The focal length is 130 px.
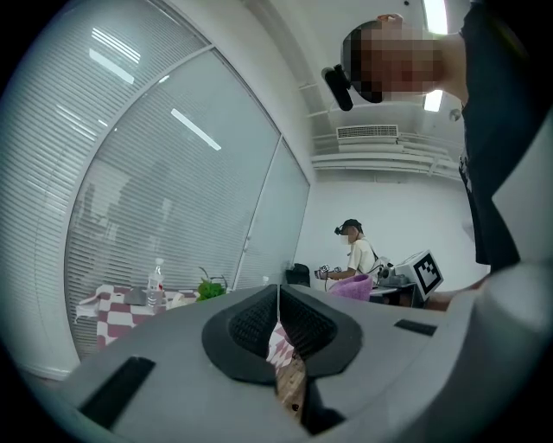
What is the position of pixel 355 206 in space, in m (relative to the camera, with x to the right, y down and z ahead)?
(1.245, -0.244, 1.883)

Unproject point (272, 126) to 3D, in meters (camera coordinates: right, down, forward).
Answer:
(-0.048, -1.007, 1.203)

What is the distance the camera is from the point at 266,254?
133.8 centimetres

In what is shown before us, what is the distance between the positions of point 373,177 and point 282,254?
203.4cm

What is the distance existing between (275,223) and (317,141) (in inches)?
74.44

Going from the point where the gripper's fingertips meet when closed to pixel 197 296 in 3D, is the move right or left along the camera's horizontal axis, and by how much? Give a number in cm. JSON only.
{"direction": "left", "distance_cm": 47.6}

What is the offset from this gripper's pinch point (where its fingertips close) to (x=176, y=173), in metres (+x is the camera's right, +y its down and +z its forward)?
(-0.554, -0.316, 0.472)

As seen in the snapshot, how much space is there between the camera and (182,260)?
25.90 inches

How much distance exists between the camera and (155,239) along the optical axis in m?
0.529

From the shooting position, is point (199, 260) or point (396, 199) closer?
point (199, 260)

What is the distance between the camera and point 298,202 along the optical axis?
1.883 meters

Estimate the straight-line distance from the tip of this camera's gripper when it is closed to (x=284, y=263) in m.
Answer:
1.666

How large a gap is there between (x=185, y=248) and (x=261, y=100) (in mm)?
1410

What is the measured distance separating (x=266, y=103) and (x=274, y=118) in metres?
0.174

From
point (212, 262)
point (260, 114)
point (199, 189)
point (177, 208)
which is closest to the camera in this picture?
point (177, 208)

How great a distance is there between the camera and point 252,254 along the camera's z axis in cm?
115.5

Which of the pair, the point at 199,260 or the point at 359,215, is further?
the point at 359,215

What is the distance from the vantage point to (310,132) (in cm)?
203.1

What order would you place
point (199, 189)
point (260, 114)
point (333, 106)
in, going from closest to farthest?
point (199, 189), point (260, 114), point (333, 106)

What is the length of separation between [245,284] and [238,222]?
0.574 metres

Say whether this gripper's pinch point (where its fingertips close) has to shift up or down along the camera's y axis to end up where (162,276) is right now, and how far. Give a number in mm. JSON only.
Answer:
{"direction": "down", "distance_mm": 164}

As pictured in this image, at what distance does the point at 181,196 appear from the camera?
628 millimetres

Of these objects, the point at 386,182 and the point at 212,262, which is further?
the point at 386,182

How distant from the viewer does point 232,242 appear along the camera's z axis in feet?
3.188

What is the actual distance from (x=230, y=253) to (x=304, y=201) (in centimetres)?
149.0

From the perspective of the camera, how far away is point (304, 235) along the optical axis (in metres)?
2.016

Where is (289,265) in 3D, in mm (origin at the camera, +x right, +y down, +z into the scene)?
(171, 630, 1827)
